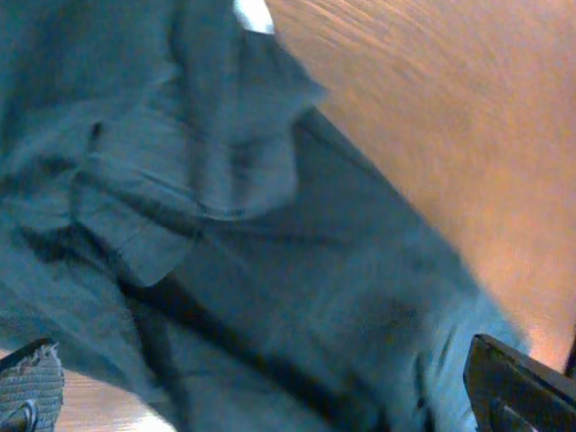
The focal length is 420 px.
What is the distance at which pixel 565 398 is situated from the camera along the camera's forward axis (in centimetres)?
6.8

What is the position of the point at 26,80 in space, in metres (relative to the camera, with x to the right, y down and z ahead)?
(-0.088, -0.046, 0.134)

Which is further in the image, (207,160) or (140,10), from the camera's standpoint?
(207,160)

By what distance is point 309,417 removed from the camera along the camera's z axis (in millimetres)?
251

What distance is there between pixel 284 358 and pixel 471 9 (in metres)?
0.26

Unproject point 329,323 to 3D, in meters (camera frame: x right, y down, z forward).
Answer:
(0.026, 0.069, 0.270)

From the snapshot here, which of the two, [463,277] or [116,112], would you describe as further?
[463,277]

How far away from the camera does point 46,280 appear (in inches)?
6.30

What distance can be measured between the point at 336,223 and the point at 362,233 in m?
0.02

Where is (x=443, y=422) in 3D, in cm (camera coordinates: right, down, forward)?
(13.1, 17.5, 35.8)

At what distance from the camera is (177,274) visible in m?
0.21

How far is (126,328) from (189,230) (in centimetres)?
5.2

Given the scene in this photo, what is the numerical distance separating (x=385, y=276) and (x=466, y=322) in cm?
11.0

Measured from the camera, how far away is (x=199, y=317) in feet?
0.71

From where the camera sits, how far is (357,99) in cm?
25.2

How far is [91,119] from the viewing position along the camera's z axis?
0.14 metres

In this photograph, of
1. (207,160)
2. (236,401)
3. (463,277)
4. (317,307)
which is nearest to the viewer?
(207,160)

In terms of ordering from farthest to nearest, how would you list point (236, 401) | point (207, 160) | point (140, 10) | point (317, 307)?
point (317, 307) > point (236, 401) > point (207, 160) > point (140, 10)

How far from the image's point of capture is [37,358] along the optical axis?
8.3 cm

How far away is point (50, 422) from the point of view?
3.50 inches

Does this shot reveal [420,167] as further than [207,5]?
Yes

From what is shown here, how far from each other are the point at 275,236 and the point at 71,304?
10.9 centimetres

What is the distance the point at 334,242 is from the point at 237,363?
9.2 cm
